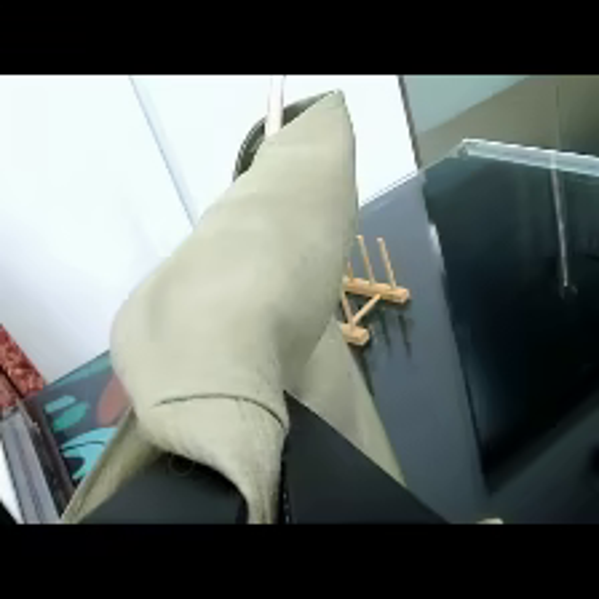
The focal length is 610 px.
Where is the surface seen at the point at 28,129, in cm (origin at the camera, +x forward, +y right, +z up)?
(64.7, -24.4, 21.4)

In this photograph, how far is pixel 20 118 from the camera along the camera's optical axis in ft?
2.097

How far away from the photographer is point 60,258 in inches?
28.10

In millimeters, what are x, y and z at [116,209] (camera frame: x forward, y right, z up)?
(720, -169, 144)

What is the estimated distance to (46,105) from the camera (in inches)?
25.43

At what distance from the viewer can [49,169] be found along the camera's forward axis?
0.671 metres

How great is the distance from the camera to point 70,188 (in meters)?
0.688

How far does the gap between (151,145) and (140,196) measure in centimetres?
6.0

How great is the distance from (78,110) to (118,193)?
99 mm

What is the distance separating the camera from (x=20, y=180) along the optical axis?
0.662 m

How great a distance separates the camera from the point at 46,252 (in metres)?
0.705

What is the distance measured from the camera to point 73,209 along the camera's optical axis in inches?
27.49

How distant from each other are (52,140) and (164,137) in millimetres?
127

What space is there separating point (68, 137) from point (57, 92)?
0.152 feet

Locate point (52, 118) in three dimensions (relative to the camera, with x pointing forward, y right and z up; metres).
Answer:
(0.653, -0.221, 0.227)

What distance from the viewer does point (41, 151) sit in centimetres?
66.0
